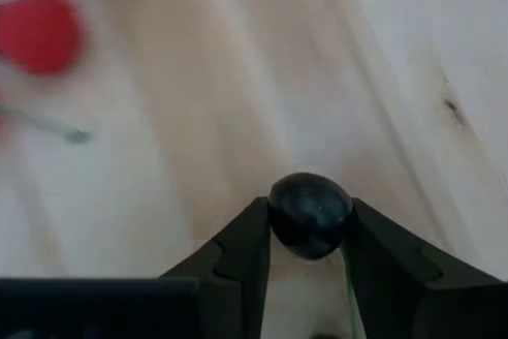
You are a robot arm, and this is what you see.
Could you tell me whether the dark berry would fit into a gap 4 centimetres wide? Yes
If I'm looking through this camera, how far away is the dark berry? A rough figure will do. 9 centimetres
